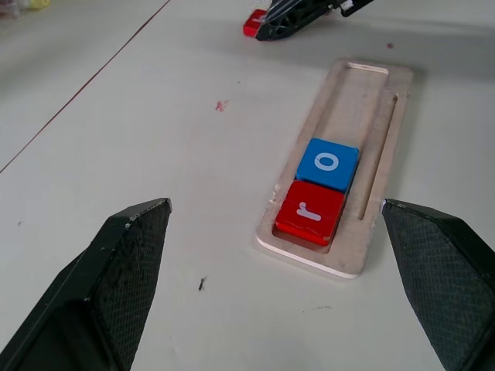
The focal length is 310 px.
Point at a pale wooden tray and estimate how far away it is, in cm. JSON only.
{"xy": [358, 110], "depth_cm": 21.1}
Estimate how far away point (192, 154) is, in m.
0.206
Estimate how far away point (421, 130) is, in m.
0.199
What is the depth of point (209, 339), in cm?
14.4
